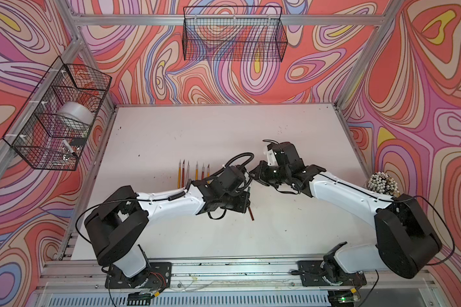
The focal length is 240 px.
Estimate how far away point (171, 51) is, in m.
1.044
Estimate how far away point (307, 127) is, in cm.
114.1
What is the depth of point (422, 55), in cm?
76.2
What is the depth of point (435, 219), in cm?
72.8
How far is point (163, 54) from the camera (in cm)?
104.9
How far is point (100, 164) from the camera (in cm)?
101.9
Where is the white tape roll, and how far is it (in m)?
(74, 113), 0.757 m
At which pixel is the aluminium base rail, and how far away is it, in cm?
(258, 281), 74.6 cm
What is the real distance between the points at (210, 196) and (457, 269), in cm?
72.2
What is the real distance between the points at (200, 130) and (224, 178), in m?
0.476
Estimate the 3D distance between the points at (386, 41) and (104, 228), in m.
1.140
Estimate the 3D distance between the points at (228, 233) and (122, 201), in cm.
49.8
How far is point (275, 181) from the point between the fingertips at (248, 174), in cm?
13.7
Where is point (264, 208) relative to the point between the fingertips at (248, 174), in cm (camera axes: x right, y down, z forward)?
6.2, 13.2, 2.5
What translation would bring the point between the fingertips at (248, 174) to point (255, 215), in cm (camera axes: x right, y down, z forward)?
2.6, 15.6, 1.4
